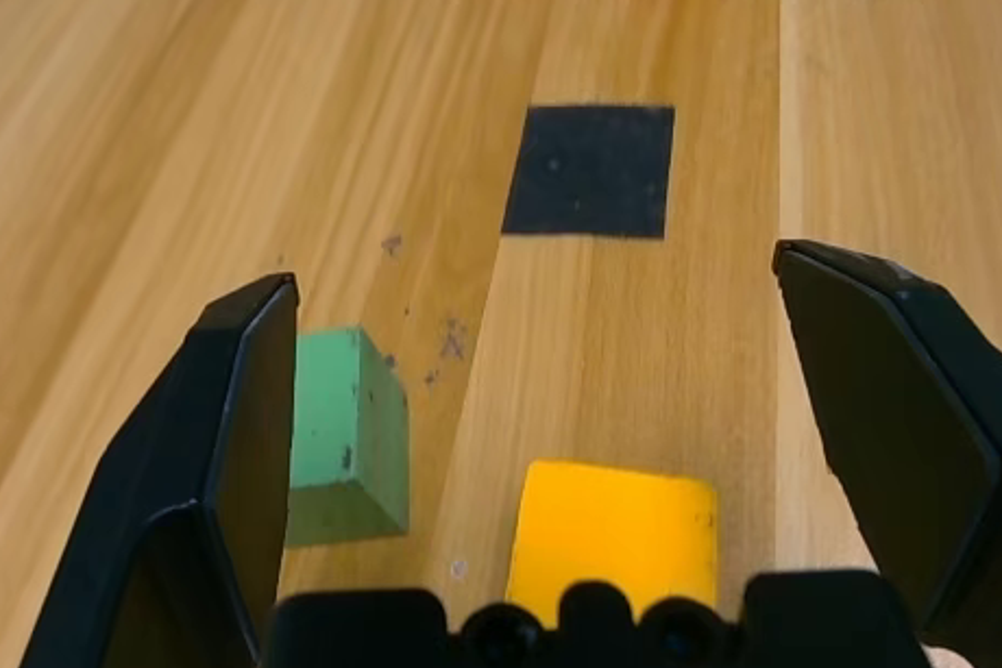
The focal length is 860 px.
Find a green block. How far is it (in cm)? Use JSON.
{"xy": [349, 475], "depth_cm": 18.4}
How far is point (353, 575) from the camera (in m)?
0.207
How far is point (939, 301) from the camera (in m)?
0.090
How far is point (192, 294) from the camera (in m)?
0.276
